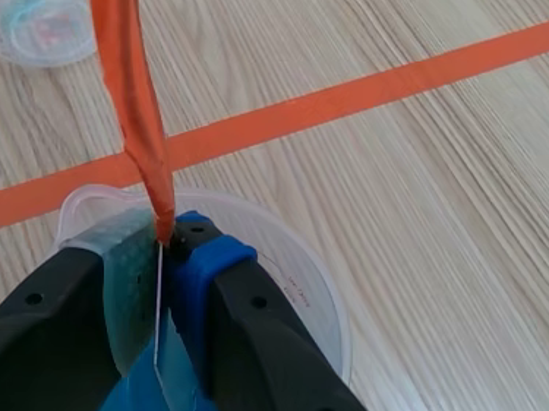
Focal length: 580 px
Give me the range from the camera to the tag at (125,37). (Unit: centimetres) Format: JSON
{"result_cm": 9.3}
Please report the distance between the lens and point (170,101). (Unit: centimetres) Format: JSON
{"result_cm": 29.9}
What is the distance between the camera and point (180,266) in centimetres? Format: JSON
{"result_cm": 10.9}
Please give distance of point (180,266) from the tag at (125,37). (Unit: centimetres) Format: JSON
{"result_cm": 4.3}
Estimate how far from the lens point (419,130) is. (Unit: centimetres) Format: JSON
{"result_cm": 30.9}
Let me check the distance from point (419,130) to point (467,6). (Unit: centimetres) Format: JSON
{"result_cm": 10.1}
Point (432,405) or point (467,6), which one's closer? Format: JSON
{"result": "point (432,405)"}
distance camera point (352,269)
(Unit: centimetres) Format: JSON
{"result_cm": 26.7}
